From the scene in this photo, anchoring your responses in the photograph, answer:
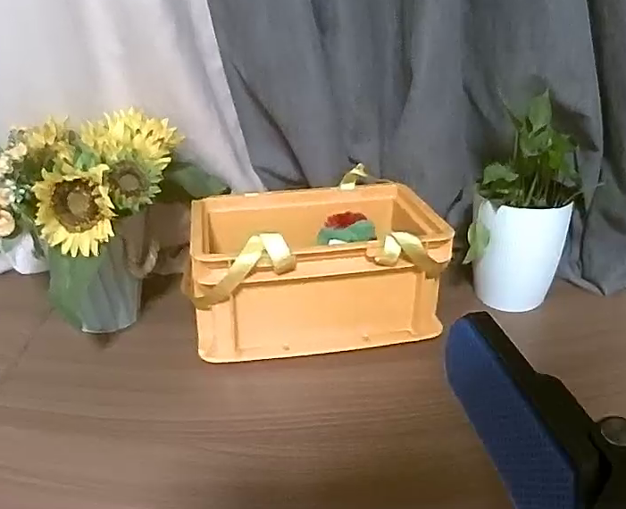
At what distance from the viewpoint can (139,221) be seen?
0.628 metres

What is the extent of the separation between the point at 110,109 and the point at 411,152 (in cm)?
41.7

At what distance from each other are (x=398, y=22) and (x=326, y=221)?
286 millimetres

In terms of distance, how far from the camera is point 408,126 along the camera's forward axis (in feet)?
2.351

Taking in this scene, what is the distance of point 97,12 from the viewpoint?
629 mm

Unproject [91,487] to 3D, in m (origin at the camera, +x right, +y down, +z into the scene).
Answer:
(-0.187, 0.217, 0.437)

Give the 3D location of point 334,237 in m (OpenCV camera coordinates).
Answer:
(0.026, -0.021, 0.666)

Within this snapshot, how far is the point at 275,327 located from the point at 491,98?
0.453 metres

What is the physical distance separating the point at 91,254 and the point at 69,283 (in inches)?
1.78

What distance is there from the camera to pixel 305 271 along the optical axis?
22.85 inches

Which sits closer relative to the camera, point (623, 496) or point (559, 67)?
point (623, 496)

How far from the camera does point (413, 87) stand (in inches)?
26.78

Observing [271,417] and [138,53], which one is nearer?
[271,417]

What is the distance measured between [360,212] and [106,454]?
0.446 metres

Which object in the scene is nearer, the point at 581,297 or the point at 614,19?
the point at 614,19

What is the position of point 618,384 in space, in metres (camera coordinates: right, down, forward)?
(0.356, 0.162, 0.558)

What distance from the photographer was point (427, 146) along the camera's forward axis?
0.728 m

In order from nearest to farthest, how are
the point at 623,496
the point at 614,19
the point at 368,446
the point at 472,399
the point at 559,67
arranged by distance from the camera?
the point at 623,496
the point at 472,399
the point at 368,446
the point at 614,19
the point at 559,67

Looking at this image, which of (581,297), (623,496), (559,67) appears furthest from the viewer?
(581,297)

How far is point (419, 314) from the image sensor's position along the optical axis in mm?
642

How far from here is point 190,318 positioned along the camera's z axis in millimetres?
701

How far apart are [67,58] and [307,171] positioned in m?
0.365

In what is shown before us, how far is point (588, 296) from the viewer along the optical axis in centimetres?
73.2
